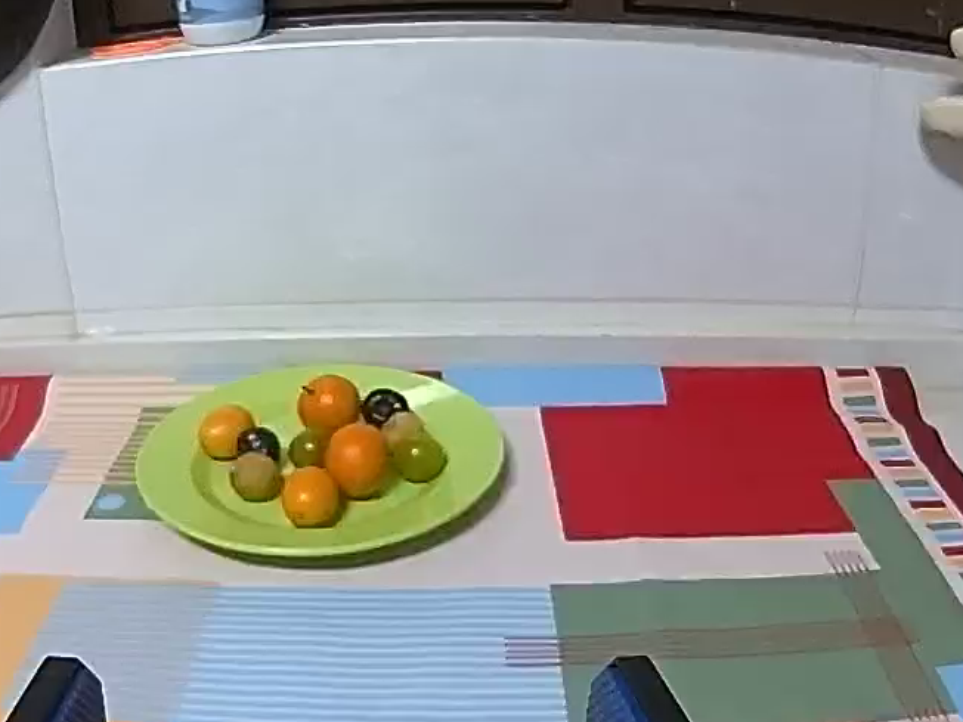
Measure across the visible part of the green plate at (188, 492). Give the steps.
True size: about 21.9 cm
Edge pixels: (138, 462), (502, 462)
Size in the image = 502 - 138 = 364 px
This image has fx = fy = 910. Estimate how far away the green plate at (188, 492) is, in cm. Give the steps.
Depth = focal length * true size / size in the image = 910 * 21.9 / 364 = 54.8 cm
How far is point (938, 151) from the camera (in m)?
0.54
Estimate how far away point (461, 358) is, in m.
0.64
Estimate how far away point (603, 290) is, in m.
0.62
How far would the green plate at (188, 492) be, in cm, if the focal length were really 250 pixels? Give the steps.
Depth = focal length * true size / size in the image = 250 * 21.9 / 364 = 15.0 cm
